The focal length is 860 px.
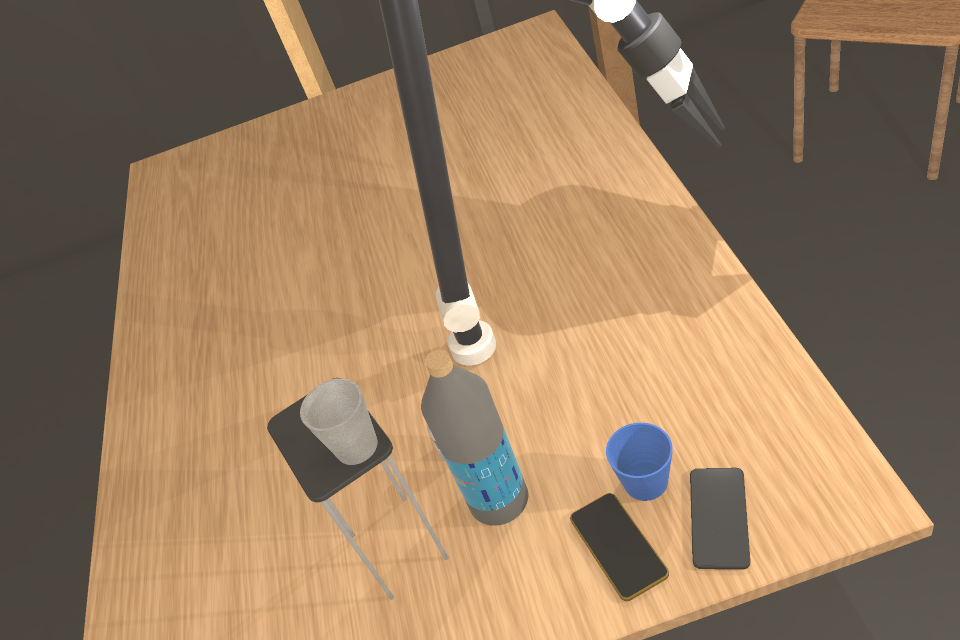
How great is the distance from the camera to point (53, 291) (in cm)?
321.9

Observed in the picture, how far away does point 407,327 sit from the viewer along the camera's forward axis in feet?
4.987

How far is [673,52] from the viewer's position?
1165 millimetres

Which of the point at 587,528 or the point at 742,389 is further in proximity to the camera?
the point at 742,389

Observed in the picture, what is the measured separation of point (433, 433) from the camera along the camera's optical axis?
1.077 m

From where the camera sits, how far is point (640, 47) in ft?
3.789

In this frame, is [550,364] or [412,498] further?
[550,364]

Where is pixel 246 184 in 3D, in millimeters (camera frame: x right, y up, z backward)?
(-532, 309, -1970)

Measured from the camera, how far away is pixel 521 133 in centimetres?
183.5

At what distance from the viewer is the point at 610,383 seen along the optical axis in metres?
1.325

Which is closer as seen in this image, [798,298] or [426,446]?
[426,446]

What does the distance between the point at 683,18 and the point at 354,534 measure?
2.719 metres

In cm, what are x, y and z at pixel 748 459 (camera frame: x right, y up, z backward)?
(36.6, -19.0, -117.8)

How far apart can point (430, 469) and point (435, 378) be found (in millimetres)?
319

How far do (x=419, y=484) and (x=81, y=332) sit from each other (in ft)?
7.092

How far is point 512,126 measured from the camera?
186.1 centimetres

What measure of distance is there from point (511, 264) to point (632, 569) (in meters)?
0.637
